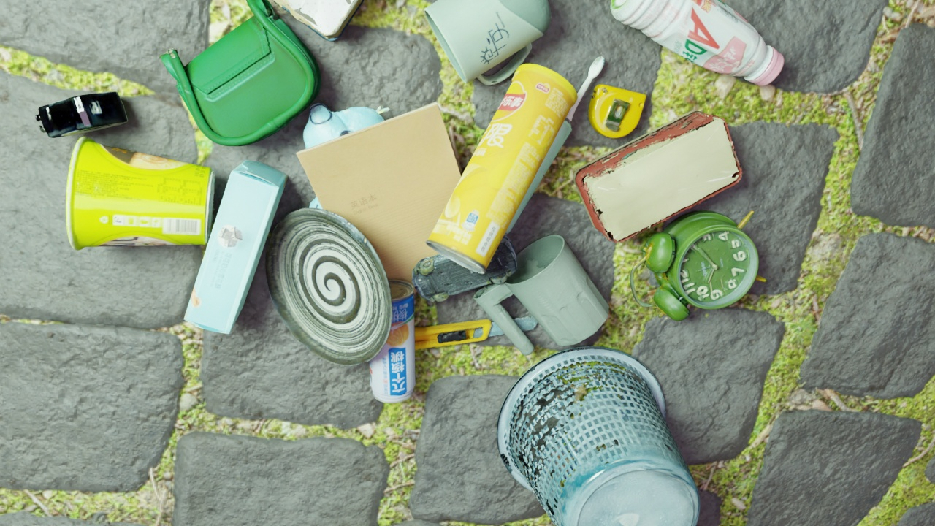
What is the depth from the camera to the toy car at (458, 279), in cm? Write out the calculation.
Opposite edges: (413, 286), (516, 256)
Actual size across the line of sight ≈ 12.0 cm
Size in pixels = √((516 - 413)² + (286 - 256)²) = 107 px
Focal length ≈ 670 px
Depth = focal length × actual size / size in pixels = 670 × 12.0 / 107 = 75.1 cm
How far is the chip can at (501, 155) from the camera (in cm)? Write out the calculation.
Opposite edges: (554, 71), (454, 261)
Actual size across the line of sight ≈ 22.4 cm
Size in pixels = √((554 - 454)² + (261 - 71)²) = 215 px
Depth = focal length × actual size / size in pixels = 670 × 22.4 / 215 = 69.8 cm
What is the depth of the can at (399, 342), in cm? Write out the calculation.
Opposite edges: (392, 279), (391, 403)
Actual size across the line of sight ≈ 14.0 cm
Size in pixels = √((392 - 391)² + (403 - 279)²) = 124 px
Depth = focal length × actual size / size in pixels = 670 × 14.0 / 124 = 75.6 cm
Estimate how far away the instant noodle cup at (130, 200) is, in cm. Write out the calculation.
Opposite edges: (65, 193), (213, 193)
Actual size across the line of sight ≈ 14.9 cm
Size in pixels = 213 - 65 = 148 px
Depth = focal length × actual size / size in pixels = 670 × 14.9 / 148 = 67.5 cm
